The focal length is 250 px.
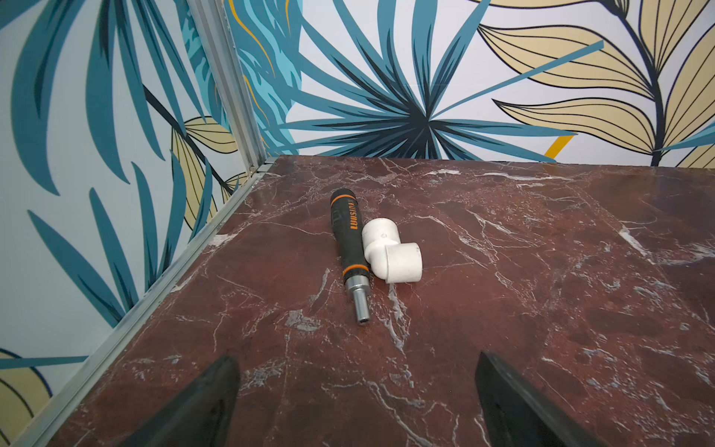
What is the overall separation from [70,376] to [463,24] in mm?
569

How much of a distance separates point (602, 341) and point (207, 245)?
15.09 inches

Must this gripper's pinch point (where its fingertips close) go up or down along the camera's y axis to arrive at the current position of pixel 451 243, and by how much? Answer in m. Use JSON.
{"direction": "up", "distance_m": 0.028}

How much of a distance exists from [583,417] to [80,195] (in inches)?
17.24

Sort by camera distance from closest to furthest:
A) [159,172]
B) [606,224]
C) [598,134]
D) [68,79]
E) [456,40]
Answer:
[68,79] < [606,224] < [159,172] < [456,40] < [598,134]

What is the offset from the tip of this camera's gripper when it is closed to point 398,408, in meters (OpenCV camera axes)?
(0.028, 0.067, 0.073)

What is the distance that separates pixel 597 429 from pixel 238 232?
349mm

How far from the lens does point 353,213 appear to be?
10.56 inches

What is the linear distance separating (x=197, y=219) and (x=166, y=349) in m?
0.221

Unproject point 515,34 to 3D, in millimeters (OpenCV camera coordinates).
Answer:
(207, -228, 325)

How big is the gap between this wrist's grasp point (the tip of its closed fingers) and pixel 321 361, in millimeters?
113

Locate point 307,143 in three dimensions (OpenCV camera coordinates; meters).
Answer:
(-0.091, -0.137, 0.466)

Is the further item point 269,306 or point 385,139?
point 385,139

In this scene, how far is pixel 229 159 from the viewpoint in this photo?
444mm

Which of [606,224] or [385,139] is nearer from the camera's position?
[606,224]

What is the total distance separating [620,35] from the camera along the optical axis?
0.310 metres

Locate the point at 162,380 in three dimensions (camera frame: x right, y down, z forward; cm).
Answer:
(-14.7, 11.2, 18.8)

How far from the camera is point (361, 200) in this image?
1.123ft

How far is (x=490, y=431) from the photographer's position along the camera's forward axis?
0.089 m

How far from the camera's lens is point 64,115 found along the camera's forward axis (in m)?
0.223

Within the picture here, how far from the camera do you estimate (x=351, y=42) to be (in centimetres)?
36.1

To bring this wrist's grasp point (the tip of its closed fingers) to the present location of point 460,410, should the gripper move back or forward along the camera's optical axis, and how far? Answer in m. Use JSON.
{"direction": "forward", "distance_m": 0.070}

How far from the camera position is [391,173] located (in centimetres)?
39.0

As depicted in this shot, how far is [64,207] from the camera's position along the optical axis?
226 millimetres

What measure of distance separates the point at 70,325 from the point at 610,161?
71.4cm

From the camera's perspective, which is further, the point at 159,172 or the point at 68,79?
the point at 159,172

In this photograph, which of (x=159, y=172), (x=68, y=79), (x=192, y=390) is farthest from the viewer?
(x=159, y=172)
